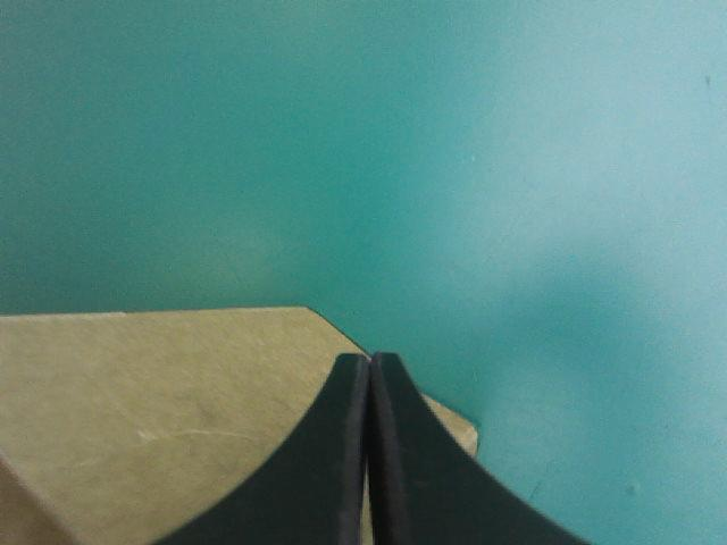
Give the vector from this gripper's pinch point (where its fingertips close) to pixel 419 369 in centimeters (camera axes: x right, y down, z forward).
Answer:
(2.6, 2.7, 14.6)

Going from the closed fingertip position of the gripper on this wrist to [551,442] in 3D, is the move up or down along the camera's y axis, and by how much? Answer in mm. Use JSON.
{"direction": "down", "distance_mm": 53}

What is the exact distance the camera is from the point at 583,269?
0.245 meters

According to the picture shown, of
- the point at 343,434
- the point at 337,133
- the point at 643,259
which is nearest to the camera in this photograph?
the point at 343,434

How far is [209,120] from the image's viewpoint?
0.323 meters

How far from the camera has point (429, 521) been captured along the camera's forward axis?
0.064m

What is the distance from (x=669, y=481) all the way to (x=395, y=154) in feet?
0.605

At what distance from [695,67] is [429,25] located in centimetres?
11.9

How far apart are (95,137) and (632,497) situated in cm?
34.6

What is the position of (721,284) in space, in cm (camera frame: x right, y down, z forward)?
(14.3, 1.5, 22.6)

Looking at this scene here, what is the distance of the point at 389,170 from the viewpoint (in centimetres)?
28.2

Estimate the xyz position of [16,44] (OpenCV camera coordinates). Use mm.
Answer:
(-234, -136, 383)

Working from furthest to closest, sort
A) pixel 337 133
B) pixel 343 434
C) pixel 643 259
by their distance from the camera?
pixel 337 133
pixel 643 259
pixel 343 434

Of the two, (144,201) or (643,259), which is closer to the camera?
(643,259)

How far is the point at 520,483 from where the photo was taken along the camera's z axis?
24.8 cm

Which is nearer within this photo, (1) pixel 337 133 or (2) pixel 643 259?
(2) pixel 643 259

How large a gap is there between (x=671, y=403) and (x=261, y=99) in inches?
9.69

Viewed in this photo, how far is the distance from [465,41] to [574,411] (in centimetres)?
17.8

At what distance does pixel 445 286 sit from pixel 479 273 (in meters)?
0.017

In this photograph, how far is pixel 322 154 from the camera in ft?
0.972

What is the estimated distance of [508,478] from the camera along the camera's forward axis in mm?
250

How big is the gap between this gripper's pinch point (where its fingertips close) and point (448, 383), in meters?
0.150

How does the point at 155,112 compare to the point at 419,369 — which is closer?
the point at 419,369

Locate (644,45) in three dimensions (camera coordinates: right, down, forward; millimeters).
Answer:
(121, -86, 243)

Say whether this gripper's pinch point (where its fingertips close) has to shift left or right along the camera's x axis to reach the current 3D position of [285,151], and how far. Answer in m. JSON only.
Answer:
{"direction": "left", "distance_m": 0.043}

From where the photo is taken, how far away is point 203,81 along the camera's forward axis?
1.072ft

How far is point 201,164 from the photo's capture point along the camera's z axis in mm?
322
